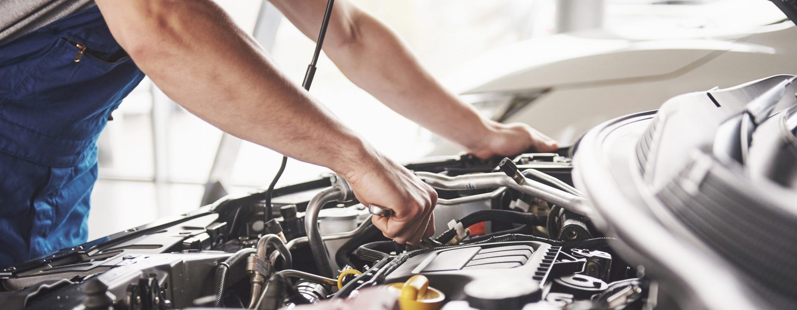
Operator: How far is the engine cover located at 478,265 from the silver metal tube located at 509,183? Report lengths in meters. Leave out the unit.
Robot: 0.36
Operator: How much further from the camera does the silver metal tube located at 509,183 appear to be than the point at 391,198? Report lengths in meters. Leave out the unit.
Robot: 0.20
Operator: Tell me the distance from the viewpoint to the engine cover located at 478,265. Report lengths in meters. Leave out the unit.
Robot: 1.05
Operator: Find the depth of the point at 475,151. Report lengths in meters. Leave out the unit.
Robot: 1.86
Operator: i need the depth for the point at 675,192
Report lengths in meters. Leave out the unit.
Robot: 0.83
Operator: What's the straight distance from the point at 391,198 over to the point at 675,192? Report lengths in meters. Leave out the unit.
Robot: 0.48
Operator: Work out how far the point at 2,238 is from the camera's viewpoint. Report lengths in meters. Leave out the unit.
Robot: 1.41
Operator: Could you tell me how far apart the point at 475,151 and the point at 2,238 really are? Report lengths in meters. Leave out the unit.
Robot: 1.13
